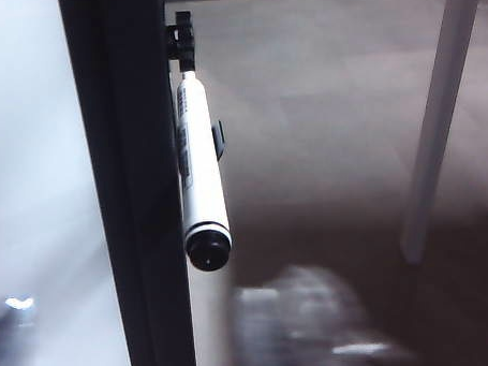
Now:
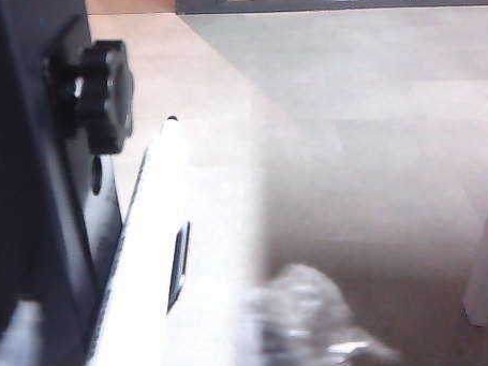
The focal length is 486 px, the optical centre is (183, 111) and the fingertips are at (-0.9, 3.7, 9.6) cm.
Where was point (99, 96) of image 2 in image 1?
[191, 38]
